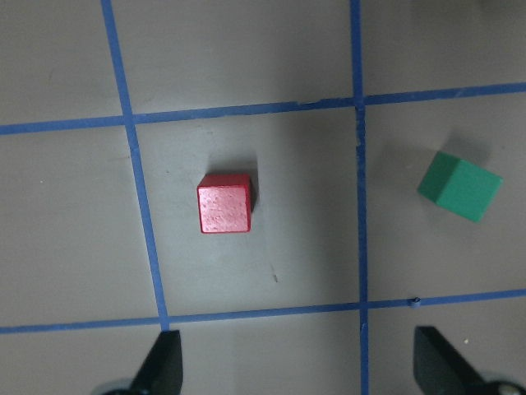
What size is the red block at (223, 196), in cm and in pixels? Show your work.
Physical size ≈ 6.1 cm
Endpoints: (223, 175), (225, 232)
Size in pixels = √((225 − 223)² + (232 − 175)²) = 57 px
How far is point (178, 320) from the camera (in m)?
0.462
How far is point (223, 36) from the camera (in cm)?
37.3
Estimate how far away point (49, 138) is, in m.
0.398
